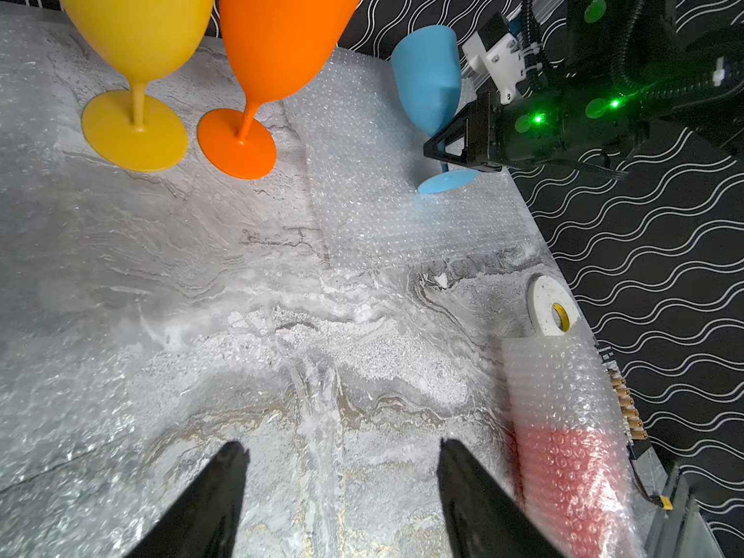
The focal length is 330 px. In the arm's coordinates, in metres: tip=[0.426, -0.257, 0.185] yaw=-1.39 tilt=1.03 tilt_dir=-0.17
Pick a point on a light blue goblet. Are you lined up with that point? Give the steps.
Light blue goblet: at (426, 59)
Spot straight below the gripper: (225, 460)
Offset right in the image ≈ 0.136 m
Offset up in the image ≈ 0.379 m
Image right, in the arm's axes = (cos(yaw), sin(yaw)) = (cos(-1.39), sin(-1.39)) = (0.180, -0.984)
Image up, in the arm's axes = (-sin(yaw), cos(yaw)) = (0.984, 0.180)
Move = offset right · image right + offset up · image up = 0.136 · (0.180, -0.984) + 0.379 · (0.984, 0.180) = (0.397, -0.066) m
New position = tip + move = (0.426, -0.257) + (0.397, -0.066) = (0.823, -0.323) m
Length of the move = √(0.397² + (-0.066)²) = 0.402 m
Lined up (within 0.02 m)? 0.402 ≥ 0.02, so no
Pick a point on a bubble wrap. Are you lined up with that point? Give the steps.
Bubble wrap: at (565, 415)
Spot straight below the gripper: (225, 460)
Offset right in the image ≈ 0.298 m
Offset up in the image ≈ 0.036 m
Image right, in the arm's axes = (cos(yaw), sin(yaw)) = (cos(-1.39), sin(-1.39)) = (0.180, -0.984)
Image up, in the arm's axes = (-sin(yaw), cos(yaw)) = (0.984, 0.180)
Move = offset right · image right + offset up · image up = 0.298 · (0.180, -0.984) + 0.036 · (0.984, 0.180) = (0.089, -0.287) m
New position = tip + move = (0.426, -0.257) + (0.089, -0.287) = (0.515, -0.544) m
Length of the move = √(0.089² + (-0.287)²) = 0.300 m
Lined up (within 0.02 m)? 0.300 ≥ 0.02, so no
